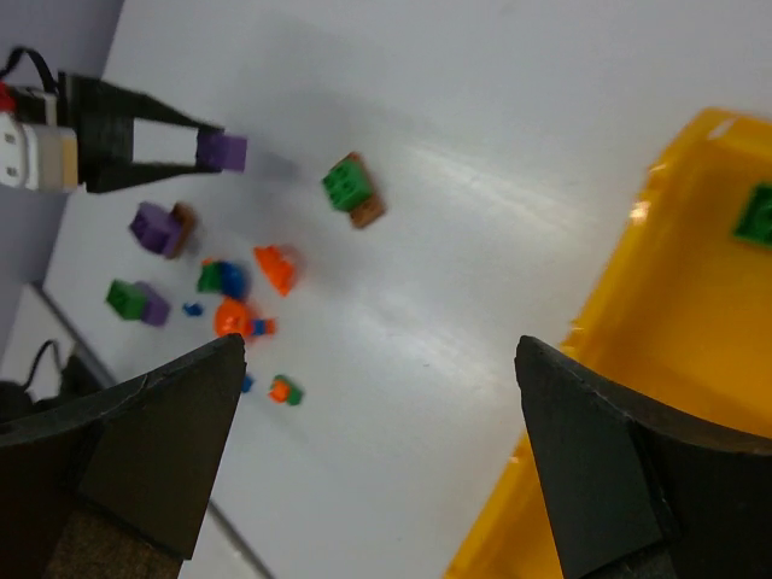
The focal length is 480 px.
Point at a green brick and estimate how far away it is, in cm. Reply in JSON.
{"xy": [127, 300], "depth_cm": 54.9}
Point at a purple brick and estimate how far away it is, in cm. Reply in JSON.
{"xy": [157, 308], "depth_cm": 56.6}
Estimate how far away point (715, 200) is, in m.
0.280
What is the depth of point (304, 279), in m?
0.457
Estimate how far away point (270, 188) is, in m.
0.487
